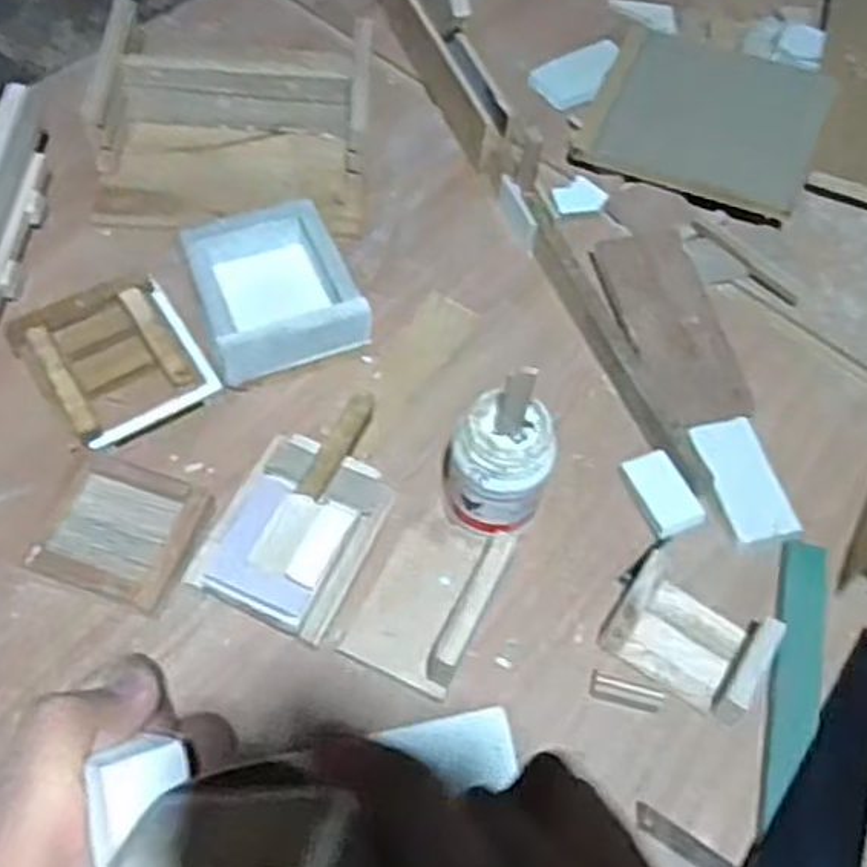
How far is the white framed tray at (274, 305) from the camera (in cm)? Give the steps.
Opposite edges: (252, 211), (300, 367)
Actual size ≈ 14.8 cm
Size in the image = √((300 − 252)² + (367 − 211)²) = 163 px
Focal length ≈ 960 px
Depth = focal length × actual size / size in the image = 960 × 14.8 / 163 = 87.2 cm
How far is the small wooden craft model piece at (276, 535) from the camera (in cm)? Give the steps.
Opposite edges: (369, 395), (254, 615)
Actual size ≈ 19.8 cm
Size in the image = √((369 − 254)² + (615 − 395)²) = 248 px
Depth = focal length × actual size / size in the image = 960 × 19.8 / 248 = 76.6 cm
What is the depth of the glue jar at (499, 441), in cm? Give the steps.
Opposite edges: (536, 371), (468, 528)
Actual size ≈ 13.3 cm
Size in the image = √((536 − 468)² + (528 − 371)²) = 171 px
Depth = focal length × actual size / size in the image = 960 × 13.3 / 171 = 74.7 cm
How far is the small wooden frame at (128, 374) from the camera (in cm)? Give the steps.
Opposite edges: (74, 294), (154, 429)
Actual size ≈ 13.3 cm
Size in the image = √((154 − 74)² + (429 − 294)²) = 157 px
Depth = focal length × actual size / size in the image = 960 × 13.3 / 157 = 81.3 cm
